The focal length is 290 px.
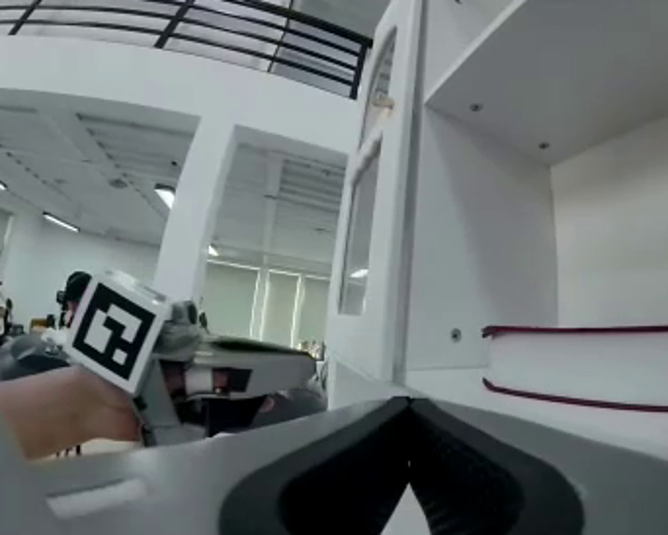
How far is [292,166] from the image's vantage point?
235.1cm

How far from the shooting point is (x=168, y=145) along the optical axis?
2.360m

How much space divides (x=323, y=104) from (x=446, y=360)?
1907 millimetres

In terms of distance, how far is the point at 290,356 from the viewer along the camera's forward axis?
24.7 centimetres

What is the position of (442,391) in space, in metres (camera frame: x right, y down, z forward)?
(0.080, 0.098, 0.208)

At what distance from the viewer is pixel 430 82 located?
1.048 feet

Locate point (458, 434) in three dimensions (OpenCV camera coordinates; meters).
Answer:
(0.033, 0.049, 0.073)

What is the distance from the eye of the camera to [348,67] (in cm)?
207.3

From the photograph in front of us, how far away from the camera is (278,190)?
2777mm

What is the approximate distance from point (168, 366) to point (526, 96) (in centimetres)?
41.9

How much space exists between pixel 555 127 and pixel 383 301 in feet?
1.006

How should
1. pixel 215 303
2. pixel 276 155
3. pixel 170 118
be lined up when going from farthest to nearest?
pixel 215 303 → pixel 276 155 → pixel 170 118

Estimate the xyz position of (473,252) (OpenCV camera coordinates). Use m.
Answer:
(0.152, -0.016, 0.299)

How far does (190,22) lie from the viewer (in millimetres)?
1833

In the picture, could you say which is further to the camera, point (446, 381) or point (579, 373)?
point (446, 381)

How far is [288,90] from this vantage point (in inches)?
68.59

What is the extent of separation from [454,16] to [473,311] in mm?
464

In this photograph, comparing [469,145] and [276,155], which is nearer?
[469,145]

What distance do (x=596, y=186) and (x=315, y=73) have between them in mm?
2254

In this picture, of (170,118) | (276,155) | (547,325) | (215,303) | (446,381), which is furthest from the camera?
(215,303)

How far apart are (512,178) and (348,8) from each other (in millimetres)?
3122

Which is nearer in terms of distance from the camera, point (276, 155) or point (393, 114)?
point (393, 114)

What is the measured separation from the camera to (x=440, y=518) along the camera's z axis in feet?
0.260
